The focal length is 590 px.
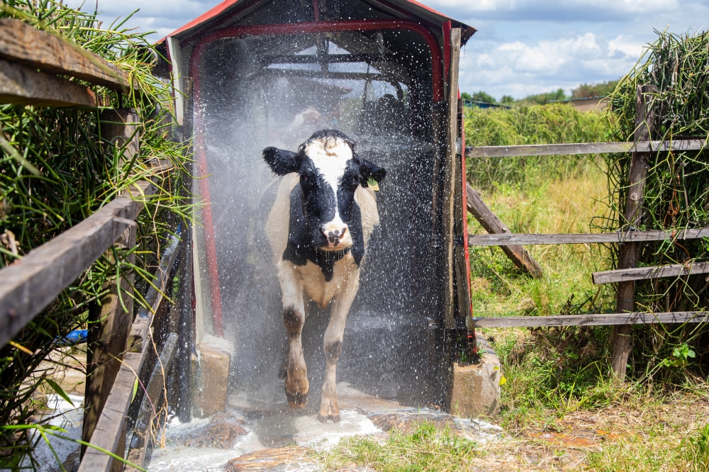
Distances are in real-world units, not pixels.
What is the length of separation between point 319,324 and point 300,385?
108cm

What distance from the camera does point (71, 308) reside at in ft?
6.87

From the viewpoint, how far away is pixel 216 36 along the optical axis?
17.0ft

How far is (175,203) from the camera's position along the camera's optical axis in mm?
3037

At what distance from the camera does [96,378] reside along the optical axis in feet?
7.86

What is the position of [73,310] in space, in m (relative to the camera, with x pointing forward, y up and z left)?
(2.19, -0.28, 1.05)

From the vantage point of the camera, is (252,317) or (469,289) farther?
(252,317)

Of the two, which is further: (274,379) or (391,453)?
(274,379)

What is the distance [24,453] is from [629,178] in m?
4.33

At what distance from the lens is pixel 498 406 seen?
4797 millimetres

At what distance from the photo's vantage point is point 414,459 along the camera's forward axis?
3730 millimetres

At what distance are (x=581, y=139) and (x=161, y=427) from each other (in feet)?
42.3

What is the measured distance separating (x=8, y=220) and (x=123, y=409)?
32.1 inches

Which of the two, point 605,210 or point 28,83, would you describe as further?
point 605,210

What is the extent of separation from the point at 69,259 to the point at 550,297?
530 centimetres

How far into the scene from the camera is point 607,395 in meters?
4.65

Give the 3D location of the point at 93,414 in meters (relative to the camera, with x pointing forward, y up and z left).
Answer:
(2.38, -0.72, 1.05)

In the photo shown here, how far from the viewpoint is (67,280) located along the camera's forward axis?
1360mm

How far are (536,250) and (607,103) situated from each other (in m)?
3.17

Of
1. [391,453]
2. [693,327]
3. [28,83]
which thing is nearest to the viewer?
[28,83]

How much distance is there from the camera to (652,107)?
14.6 feet

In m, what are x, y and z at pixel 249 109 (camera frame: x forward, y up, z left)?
(6.15, 1.32, 1.10)

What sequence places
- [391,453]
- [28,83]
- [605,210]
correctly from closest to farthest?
[28,83] < [391,453] < [605,210]
